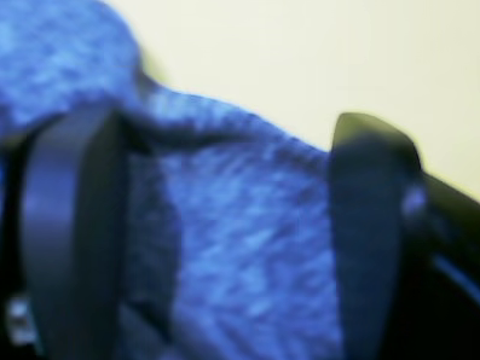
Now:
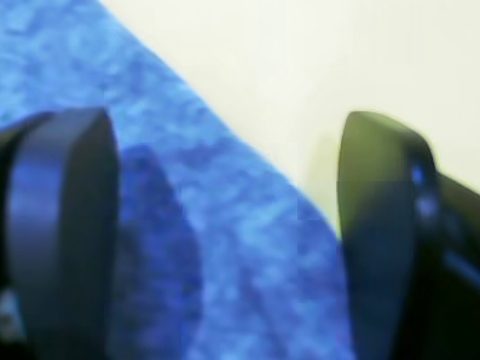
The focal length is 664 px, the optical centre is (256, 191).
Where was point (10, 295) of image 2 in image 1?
on the gripper
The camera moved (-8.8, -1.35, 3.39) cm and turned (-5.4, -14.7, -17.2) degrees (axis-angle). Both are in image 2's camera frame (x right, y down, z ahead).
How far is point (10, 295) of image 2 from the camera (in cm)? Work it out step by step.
Match in image 1: it moves with the camera, so can't triangulate
Estimated depth ≈ 8.4 cm
